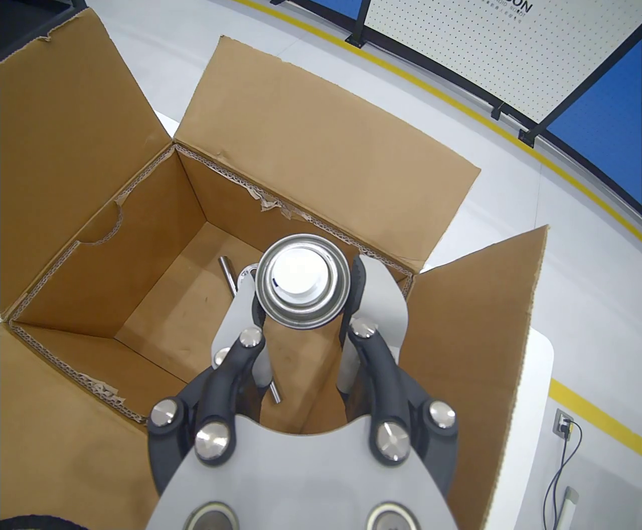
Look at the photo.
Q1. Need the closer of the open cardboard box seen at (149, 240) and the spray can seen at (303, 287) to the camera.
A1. spray can

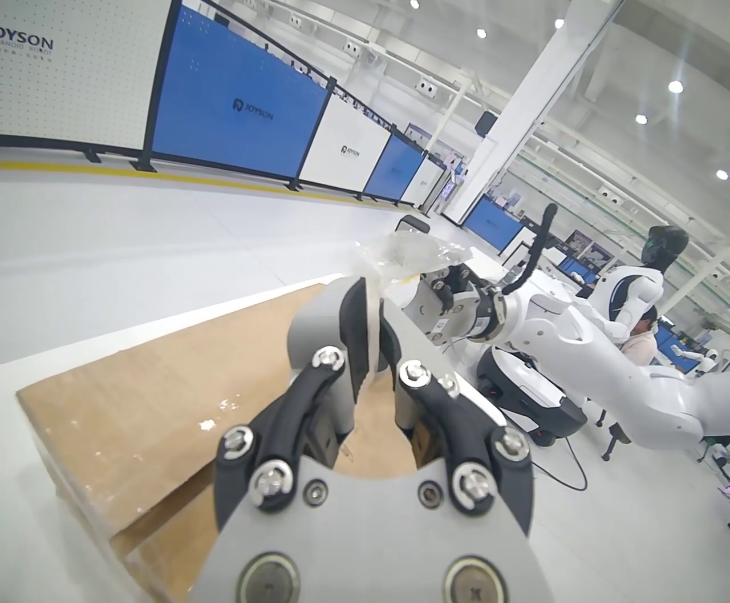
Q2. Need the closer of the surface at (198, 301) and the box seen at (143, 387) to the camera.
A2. box seen at (143, 387)

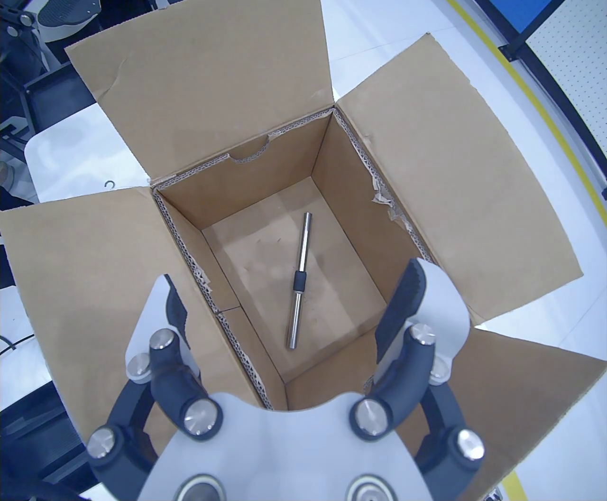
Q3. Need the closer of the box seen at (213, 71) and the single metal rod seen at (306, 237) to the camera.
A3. box

